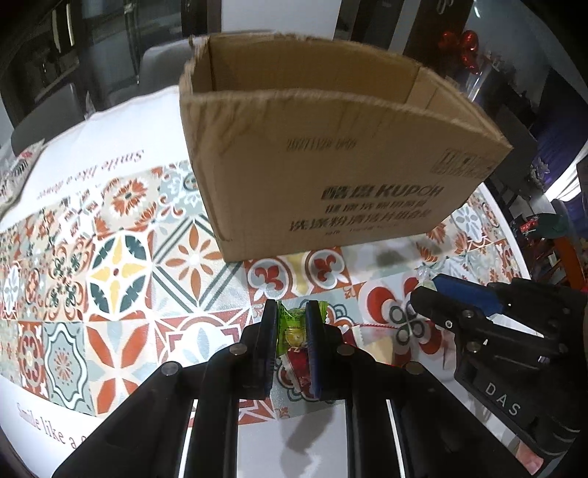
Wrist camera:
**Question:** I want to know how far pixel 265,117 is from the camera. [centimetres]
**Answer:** Looks like 7.3 centimetres.

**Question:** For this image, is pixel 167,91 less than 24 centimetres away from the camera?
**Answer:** no

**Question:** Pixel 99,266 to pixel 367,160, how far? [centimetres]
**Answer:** That's roughly 26.1 centimetres.

